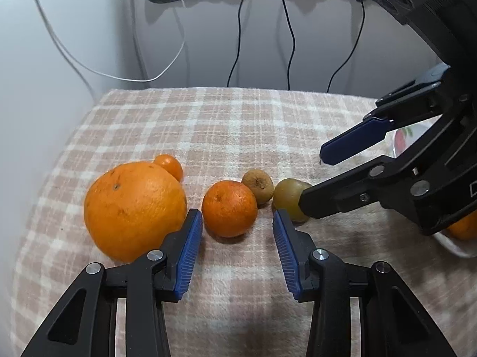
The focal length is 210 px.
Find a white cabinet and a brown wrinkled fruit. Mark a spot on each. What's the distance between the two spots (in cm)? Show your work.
White cabinet: pixel (312, 33), depth ≈ 37.6 cm
Brown wrinkled fruit: pixel (258, 186), depth ≈ 15.9 cm
Gap in the image plane ≈ 31.9 cm
Depth gap = 37.6 − 15.9 = 21.7 cm
Straight-line distance = √(gap in the image plane² + depth gap²) = √(31.9² + 21.7²) = 38.6 cm
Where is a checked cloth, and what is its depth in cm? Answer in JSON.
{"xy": [242, 123], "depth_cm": 23.4}
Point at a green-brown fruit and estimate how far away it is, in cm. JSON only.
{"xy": [287, 198], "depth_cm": 14.8}
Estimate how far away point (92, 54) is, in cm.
24.8
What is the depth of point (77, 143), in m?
0.210
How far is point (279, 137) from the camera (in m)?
0.220
